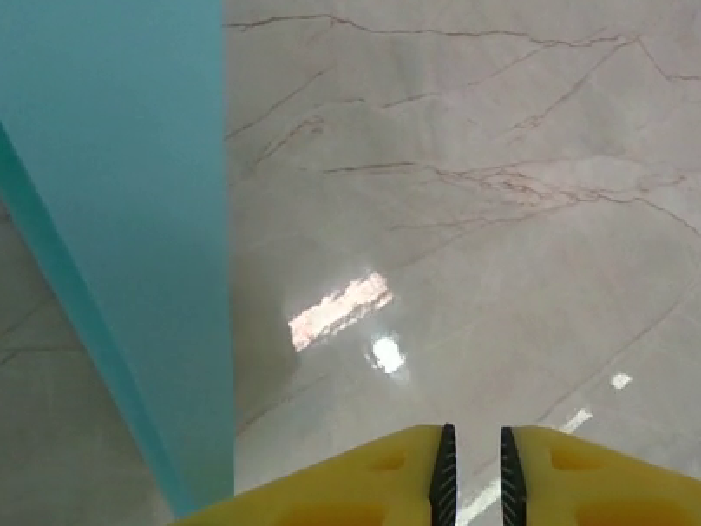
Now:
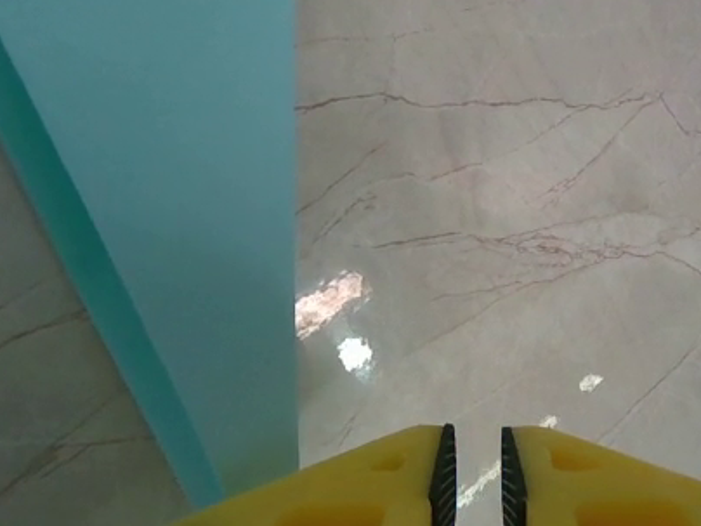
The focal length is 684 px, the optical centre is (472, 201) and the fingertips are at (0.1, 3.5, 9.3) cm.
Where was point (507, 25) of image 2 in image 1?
out of view
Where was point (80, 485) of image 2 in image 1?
[11, 390]
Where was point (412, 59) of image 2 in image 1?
out of view
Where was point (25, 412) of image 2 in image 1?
out of view
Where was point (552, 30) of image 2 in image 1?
out of view
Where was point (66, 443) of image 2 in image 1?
out of view
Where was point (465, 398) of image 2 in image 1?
[426, 334]
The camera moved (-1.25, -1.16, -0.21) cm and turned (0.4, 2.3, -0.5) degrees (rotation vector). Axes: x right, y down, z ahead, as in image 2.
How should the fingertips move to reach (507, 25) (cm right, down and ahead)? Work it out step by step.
Same point in image 1: out of view, so can't triangulate
Depth ≈ 12.5 cm
Right of the camera = (x − centre x) × depth ÷ focal length = (507 − 472) × 12.5 ÷ 684 = 0.6 cm
Down from the camera = (y − centre y) × depth ÷ focal length = (25 − 201) × 12.5 ÷ 684 = -3.2 cm
Offset = (right, down, depth) − fingertips = (0.6, -3.2, 12.5) − (0.1, 3.5, 9.3) = (0.5, -6.7, 3.2) cm
Between the fingers? no
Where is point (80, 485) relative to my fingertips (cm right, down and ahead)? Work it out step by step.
Same point in image 1: (11, 390)
Lens distortion: small
Corrected for the turn = (11, 390) rotated by (-0.4, -2.3, 0.5) degrees = (-33, 396)
Disparity in x = -33 − 80 = -113 px
Pixels from centre = -33 − 472 = -505 px
Depth = (focal length × move right − pixels from centre × move ahead) ÷ disparity = (684 × (-1.25) − (-505) × (-0.21)) ÷ (-113) = (-855 − 106.05) ÷ (-113) = -961.05 ÷ (-113) = 8.5 cm
Right of the camera = (x − centre x) × depth ÷ focal length = (80 − 472) × 8.5 ÷ 684 = -4.9 cm
Down from the camera = (y − centre y) × depth ÷ focal length = (485 − 201) × 8.5 ÷ 684 = 3.5 cm
Offset = (right, down, depth) − fingertips = (-4.9, 3.5, 8.5) − (0.1, 3.5, 9.3) = (-5.0, 0.0, -0.8) cm
Between the fingers? no
